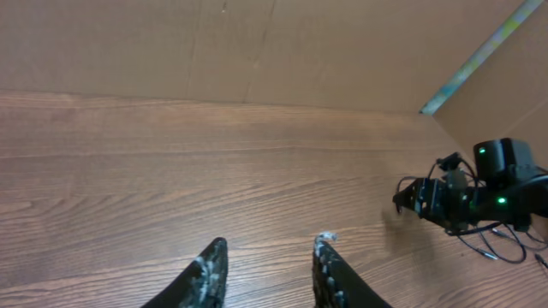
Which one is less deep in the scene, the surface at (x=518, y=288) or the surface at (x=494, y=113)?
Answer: the surface at (x=518, y=288)
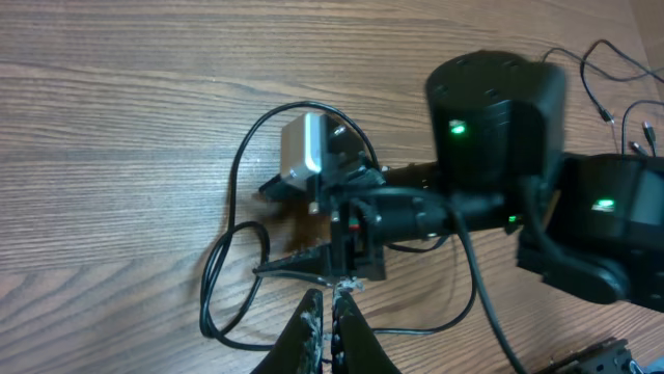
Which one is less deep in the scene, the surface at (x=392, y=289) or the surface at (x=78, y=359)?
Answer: the surface at (x=78, y=359)
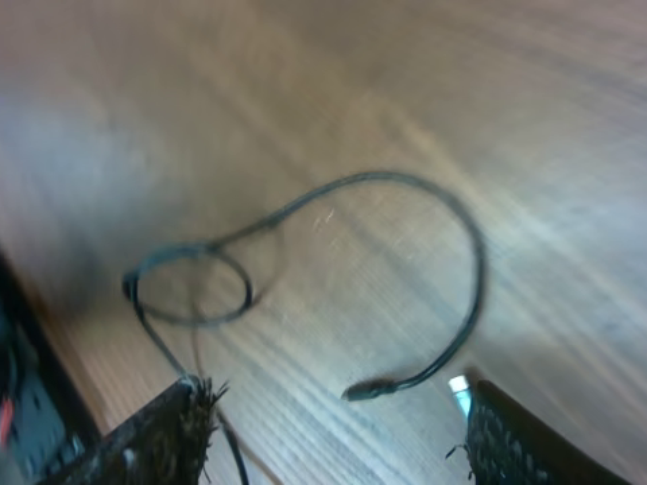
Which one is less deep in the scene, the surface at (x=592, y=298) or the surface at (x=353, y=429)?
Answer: the surface at (x=592, y=298)
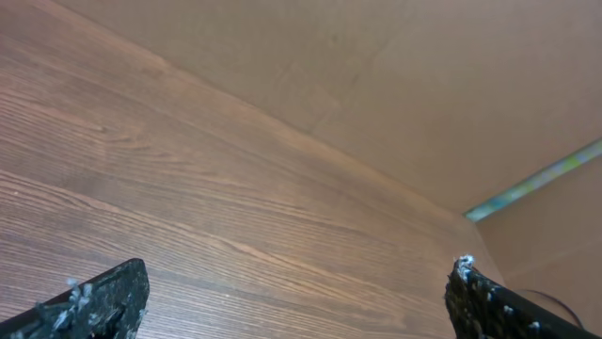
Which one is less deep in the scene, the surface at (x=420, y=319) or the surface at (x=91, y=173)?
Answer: the surface at (x=91, y=173)
